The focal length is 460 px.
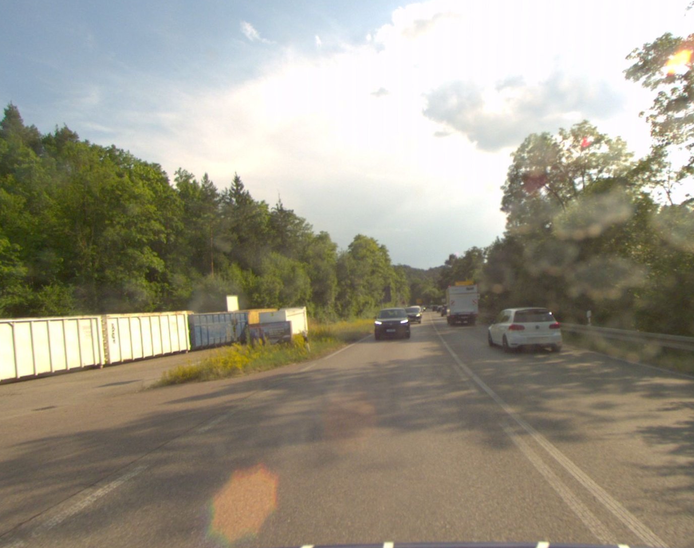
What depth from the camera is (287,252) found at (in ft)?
229

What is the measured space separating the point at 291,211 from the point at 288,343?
5542cm

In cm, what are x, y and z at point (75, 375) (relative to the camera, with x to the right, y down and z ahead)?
(-1175, 456, 2104)

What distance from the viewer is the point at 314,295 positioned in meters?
53.5

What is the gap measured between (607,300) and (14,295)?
45681 mm

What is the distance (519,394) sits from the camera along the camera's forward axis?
796cm

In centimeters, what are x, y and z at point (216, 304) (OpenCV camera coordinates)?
(-1183, 293, 4378)

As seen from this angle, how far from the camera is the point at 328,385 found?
33.3 feet

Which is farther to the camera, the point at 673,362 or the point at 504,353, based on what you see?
the point at 504,353

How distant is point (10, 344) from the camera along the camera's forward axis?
18985mm

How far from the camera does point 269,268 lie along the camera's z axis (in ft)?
165

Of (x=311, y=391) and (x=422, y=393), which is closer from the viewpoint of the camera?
(x=422, y=393)

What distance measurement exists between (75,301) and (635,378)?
44.0m

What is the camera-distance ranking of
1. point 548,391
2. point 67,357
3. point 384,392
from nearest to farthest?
1. point 548,391
2. point 384,392
3. point 67,357

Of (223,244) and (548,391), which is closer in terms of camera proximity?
(548,391)

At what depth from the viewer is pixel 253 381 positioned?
39.9 ft

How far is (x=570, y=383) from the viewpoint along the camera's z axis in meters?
8.67

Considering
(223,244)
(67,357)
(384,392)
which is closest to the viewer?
(384,392)

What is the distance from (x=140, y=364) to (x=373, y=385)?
18742mm

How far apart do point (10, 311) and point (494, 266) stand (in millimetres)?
41957

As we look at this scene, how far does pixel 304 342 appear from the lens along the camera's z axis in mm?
18785

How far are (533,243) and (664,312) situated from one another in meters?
15.4

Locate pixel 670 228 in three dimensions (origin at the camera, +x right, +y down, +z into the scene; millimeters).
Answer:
(15050, -2106, 20074)
